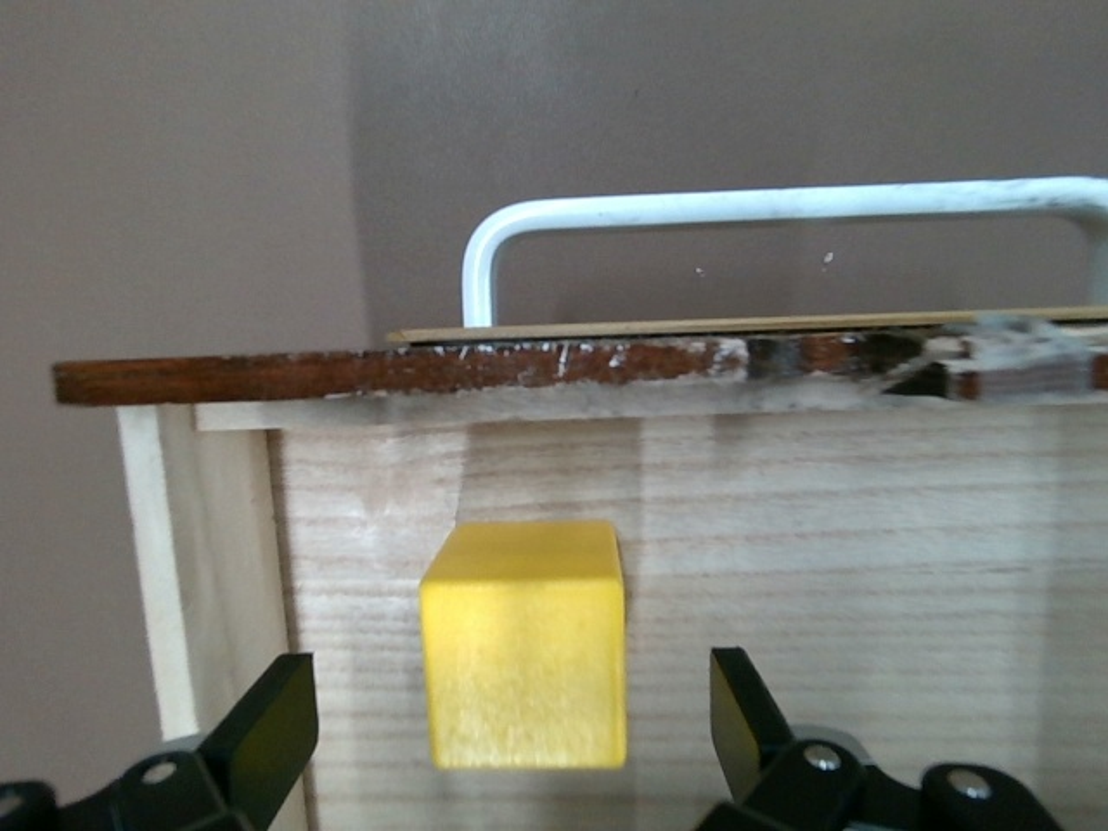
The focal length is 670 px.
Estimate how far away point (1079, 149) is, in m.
0.267
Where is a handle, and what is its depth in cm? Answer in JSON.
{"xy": [779, 205], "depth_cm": 15.7}
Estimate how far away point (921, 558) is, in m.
0.204
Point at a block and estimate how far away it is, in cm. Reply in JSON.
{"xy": [525, 644], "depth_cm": 15.7}
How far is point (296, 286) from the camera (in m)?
0.292
